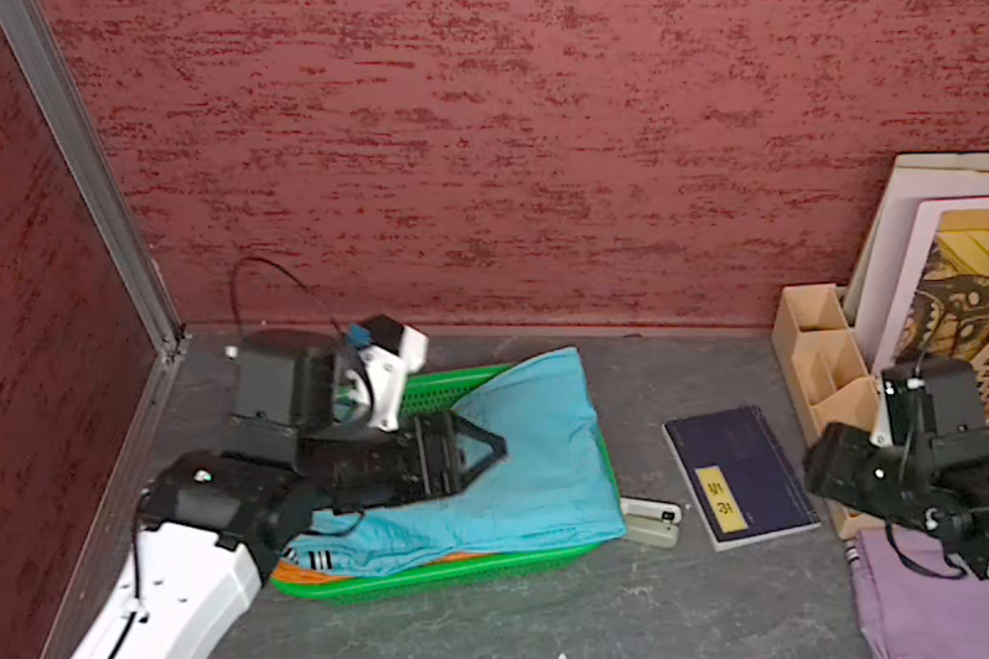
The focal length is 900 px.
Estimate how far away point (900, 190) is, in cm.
97.7
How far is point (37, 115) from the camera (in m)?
0.97
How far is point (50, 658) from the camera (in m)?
0.98
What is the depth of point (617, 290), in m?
1.22
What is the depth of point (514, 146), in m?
1.04
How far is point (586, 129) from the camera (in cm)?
102.1
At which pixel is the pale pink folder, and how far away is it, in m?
(926, 188), 0.994 m
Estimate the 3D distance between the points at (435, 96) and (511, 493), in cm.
45.0
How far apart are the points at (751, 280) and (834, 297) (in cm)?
11.2
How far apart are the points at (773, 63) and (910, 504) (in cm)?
52.7
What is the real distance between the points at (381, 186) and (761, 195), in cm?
46.3
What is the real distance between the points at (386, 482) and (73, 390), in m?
0.59
